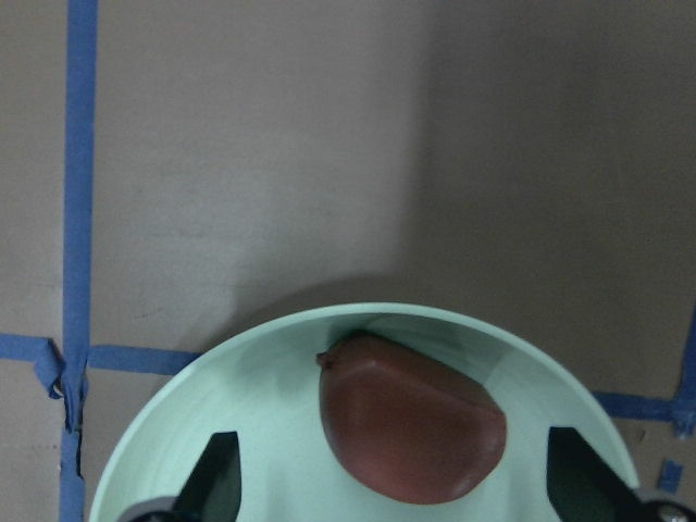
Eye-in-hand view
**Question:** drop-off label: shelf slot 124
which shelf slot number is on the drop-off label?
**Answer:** slot 124

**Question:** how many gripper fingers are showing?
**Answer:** there are two, one on each side at the bottom.

**Question:** How far does the point @ column 412, row 434 sit to either side of the jaws? No need to be exact.
**Answer:** Right by 6 mm.

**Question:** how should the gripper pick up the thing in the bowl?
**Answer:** close the jaws gently around its sides and lift it straight up so it clears the rim.

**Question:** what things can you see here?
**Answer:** a reddish-brown object, a pale green bowl, blue tape, gripper fingers

**Question:** vertical distance from gripper axis to the point @ column 412, row 434 (end-effector frame)? No need to be exact.
**Answer:** Up by 6 mm.

